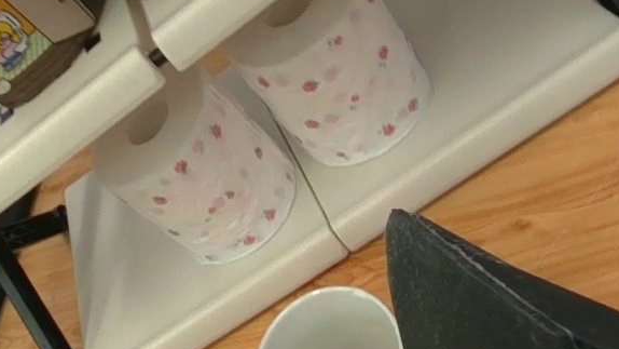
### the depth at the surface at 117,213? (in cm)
61.8

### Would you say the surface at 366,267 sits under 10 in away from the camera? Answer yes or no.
No.

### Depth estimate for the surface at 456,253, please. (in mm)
116

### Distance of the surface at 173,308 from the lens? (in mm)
521

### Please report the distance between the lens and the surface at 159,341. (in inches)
20.0

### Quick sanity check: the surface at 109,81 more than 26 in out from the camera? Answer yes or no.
No.

